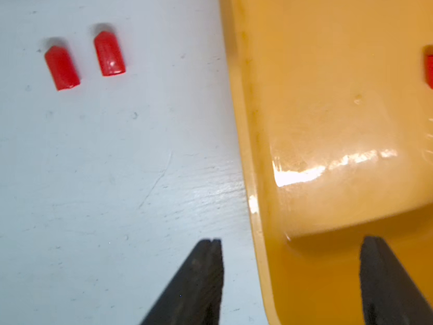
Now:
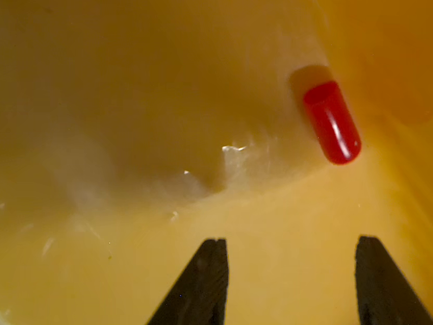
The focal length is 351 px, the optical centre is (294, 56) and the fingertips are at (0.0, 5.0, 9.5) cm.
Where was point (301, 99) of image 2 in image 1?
[425, 57]
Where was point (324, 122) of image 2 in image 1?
[432, 69]
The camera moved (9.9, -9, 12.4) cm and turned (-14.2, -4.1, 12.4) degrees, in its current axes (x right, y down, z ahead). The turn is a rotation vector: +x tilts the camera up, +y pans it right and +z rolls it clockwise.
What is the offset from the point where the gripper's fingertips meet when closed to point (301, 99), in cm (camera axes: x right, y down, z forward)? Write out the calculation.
Same point in image 1: (425, 57)
Lens distortion: small
Corrected for the turn = (425, 57) rotated by (14.2, 4.1, -12.4) degrees = (448, -66)
Disparity in y = -66 − 99 = -165 px
Pixels from centre = -66 − 56 = -122 px
Depth = (focal length × move down − pixels from centre × move ahead) / disparity = (351 × (-9) − (-122) × 12.4) / (-165) = (-3159 − (-1512.8)) / (-165) = -1646.2 / (-165) = 10.0 cm
Right of the camera = (x − centre x) × depth / focal length = (301 − 294) × 10.0 / 351 = 0.2 cm
Down from the camera = (y − centre y) × depth / focal length = (99 − 56) × 10.0 / 351 = 1.2 cm
From the fingertips = (right, down, depth) − fingertips = (0.2, 1.2, 10.0) − (0.0, 5.0, 9.5) = (0.2, -3.8, 0.5) cm
Between the fingers? no
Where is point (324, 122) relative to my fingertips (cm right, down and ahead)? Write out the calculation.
Same point in image 1: (432, 69)
Lens distortion: small
Corrected for the turn = (432, 69) rotated by (14.2, 4.1, -12.4) degrees = (457, -55)
Disparity in y = -55 − 122 = -177 px
Pixels from centre = -55 − 56 = -111 px
Depth = (focal length × move down − pixels from centre × move ahead) / disparity = (351 × (-9) − (-111) × 12.4) / (-177) = (-3159 − (-1376.4)) / (-177) = -1782.6 / (-177) = 10.1 cm
Right of the camera = (x − centre x) × depth / focal length = (324 − 294) × 10.1 / 351 = 0.9 cm
Down from the camera = (y − centre y) × depth / focal length = (122 − 56) × 10.1 / 351 = 1.9 cm
From the fingertips = (right, down, depth) − fingertips = (0.9, 1.9, 10.1) − (0.0, 5.0, 9.5) = (0.9, -3.1, 0.6) cm
Between the fingers? no
